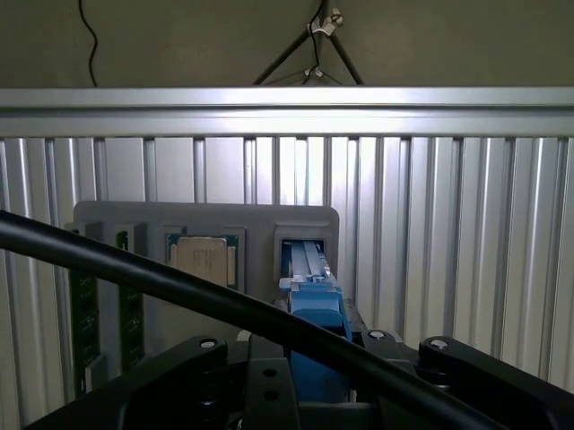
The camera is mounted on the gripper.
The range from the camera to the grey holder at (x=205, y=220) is 0.269m.
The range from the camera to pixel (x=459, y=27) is 1.100m.
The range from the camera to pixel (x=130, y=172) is 0.275m.
